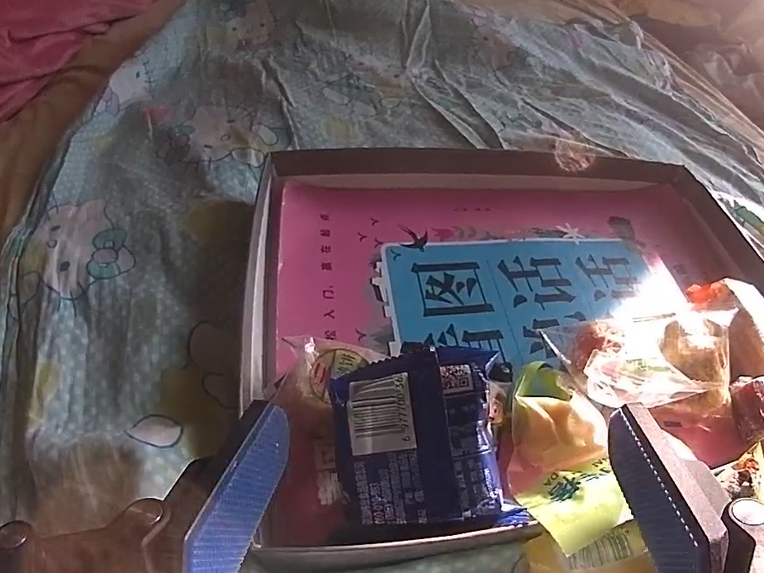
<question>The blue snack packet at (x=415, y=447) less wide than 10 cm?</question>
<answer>Yep</answer>
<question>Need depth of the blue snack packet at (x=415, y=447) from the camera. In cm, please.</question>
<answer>Roughly 16.2 cm.</answer>
